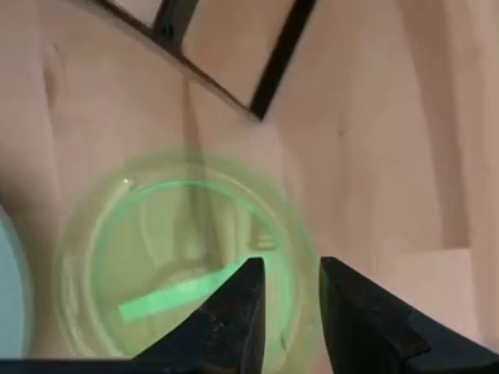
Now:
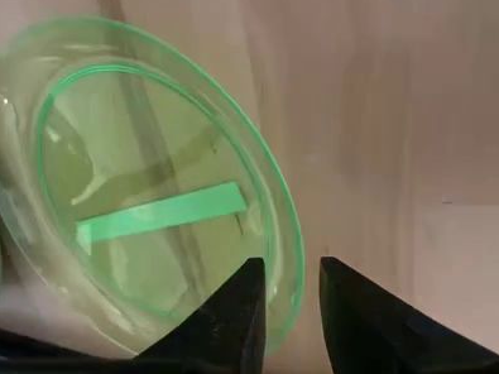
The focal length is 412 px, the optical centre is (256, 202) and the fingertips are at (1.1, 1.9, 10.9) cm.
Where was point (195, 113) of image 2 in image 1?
[242, 209]
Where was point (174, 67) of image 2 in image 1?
[234, 176]
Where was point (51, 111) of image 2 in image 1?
[121, 216]
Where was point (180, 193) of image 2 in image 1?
[223, 268]
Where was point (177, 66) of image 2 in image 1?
[237, 175]
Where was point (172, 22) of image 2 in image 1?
[236, 153]
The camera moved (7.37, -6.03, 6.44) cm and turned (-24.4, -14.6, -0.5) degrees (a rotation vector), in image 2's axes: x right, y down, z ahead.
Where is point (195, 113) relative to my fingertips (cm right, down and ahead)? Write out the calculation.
Match in image 1: (242, 209)
Lens distortion: small
Without the rotation = (242, 209) rotated by (24.4, 14.6, 0.5) degrees = (355, 20)
Parallax in x = 355 - 195 = 160 px
Pixels from centre = 355 - 256 = 99 px
Depth = (focal length · move right - pixels from centre · move ahead) / parallax = (412 · 7.37 - 99 · 6.44) / 160 = (3036.44 - 637.56) / 160 = 2398.88 / 160 = 15.0 cm
Right of the camera = (x - centre x) · depth / focal length = (195 - 256) · 15.0 / 412 = -2.2 cm
Down from the camera = (y - centre y) · depth / focal length = (113 - 202) · 15.0 / 412 = -3.2 cm
From the fingertips = (right, down, depth) - fingertips = (-2.2, -3.2, 15.0) - (1.1, 1.9, 10.9) = (-3.3, -5.1, 4.1) cm
Is that point where the fingertips would close? no
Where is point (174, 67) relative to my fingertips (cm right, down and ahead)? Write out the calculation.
Match in image 1: (234, 176)
Lens distortion: small
Without the rotation = (234, 176) rotated by (24.4, 14.6, 0.5) degrees = (347, -21)
Parallax in x = 347 - 174 = 173 px
Pixels from centre = 347 - 256 = 91 px
Depth = (focal length · move right - pixels from centre · move ahead) / parallax = (412 · 7.37 - 91 · 6.44) / 173 = (3036.44 - 586.04) / 173 = 2450.4 / 173 = 14.2 cm
Right of the camera = (x - centre x) · depth / focal length = (174 - 256) · 14.2 / 412 = -2.8 cm
Down from the camera = (y - centre y) · depth / focal length = (67 - 202) · 14.2 / 412 = -4.7 cm
From the fingertips = (right, down, depth) - fingertips = (-2.8, -4.7, 14.2) - (1.1, 1.9, 10.9) = (-3.9, -6.6, 3.3) cm
Is that point where the fingertips would close? no
